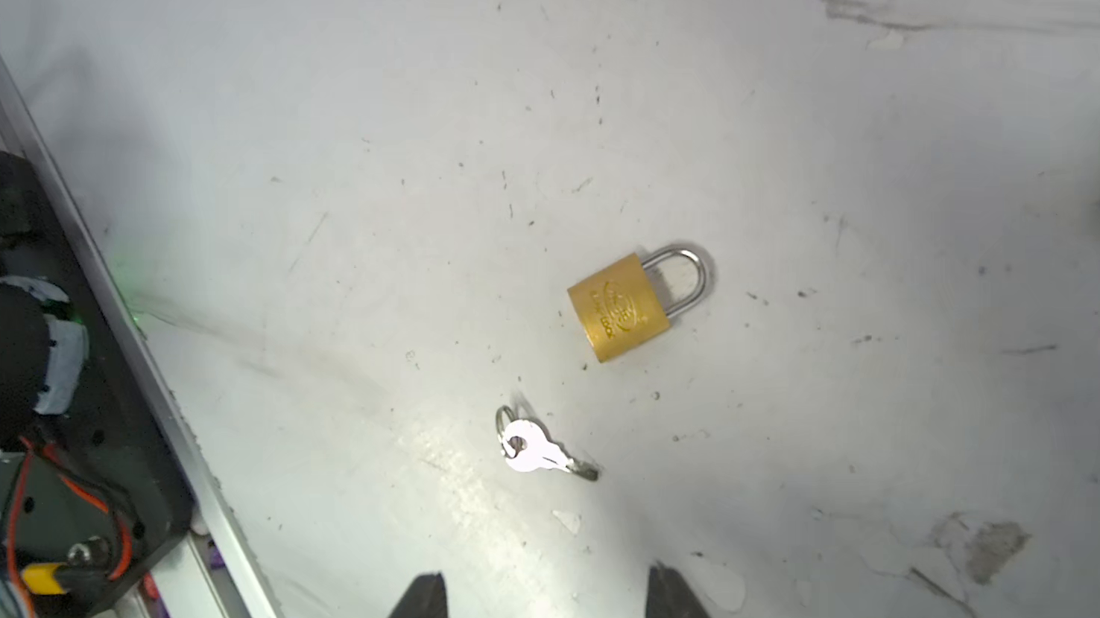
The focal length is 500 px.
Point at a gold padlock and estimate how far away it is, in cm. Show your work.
Position in the image: (621, 313)
Edge pixels: (583, 327), (703, 262)
Size in pixels = sqrt((703 - 583)^2 + (327 - 262)^2) = 136 px
True size: about 4.3 cm
Distance from the camera = focal length * true size / size in pixels = 500 * 4.3 / 136 = 15.8 cm
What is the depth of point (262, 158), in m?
0.21
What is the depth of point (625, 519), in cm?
15.4
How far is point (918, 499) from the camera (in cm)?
13.7
